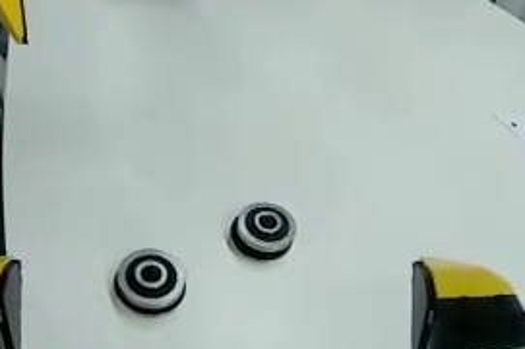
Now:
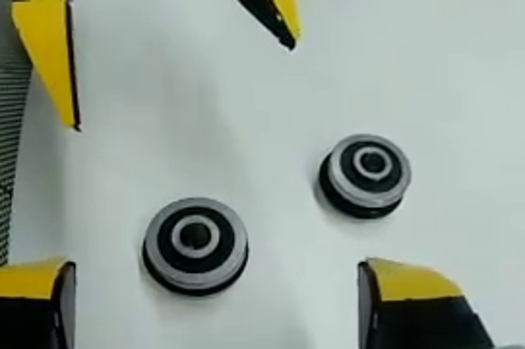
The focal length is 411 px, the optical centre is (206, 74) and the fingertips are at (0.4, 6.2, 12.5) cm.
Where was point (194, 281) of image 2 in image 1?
[151, 303]
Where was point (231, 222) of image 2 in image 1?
[173, 264]
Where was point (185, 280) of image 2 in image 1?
[144, 302]
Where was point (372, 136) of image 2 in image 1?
[268, 204]
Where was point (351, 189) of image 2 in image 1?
[253, 240]
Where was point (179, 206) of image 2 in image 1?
[138, 254]
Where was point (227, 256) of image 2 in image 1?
[173, 286]
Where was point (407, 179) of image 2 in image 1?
[294, 232]
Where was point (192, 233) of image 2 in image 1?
[149, 272]
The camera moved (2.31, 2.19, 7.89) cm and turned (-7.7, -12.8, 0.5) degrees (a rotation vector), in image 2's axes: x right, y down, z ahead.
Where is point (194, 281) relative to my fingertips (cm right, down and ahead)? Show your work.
Same point in image 1: (151, 303)
Lens distortion: too large to triangulate
Estimated depth ≈ 14.1 cm
Right of the camera ≈ -0.4 cm
Down from the camera ≈ 7.8 cm
From the fingertips = (right, down, depth) - fingertips = (-0.4, 7.8, 14.1) - (0.4, 6.2, 12.5) = (-0.8, 1.6, 1.6) cm
Between the fingers? no
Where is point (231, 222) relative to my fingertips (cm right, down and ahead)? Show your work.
Same point in image 1: (173, 264)
Lens distortion: too large to triangulate
Estimated depth ≈ 16.0 cm
Right of the camera ≈ 1.0 cm
Down from the camera ≈ 6.0 cm
From the fingertips = (right, down, depth) - fingertips = (1.0, 6.0, 16.0) - (0.4, 6.2, 12.5) = (0.6, -0.2, 3.5) cm
Between the fingers? no
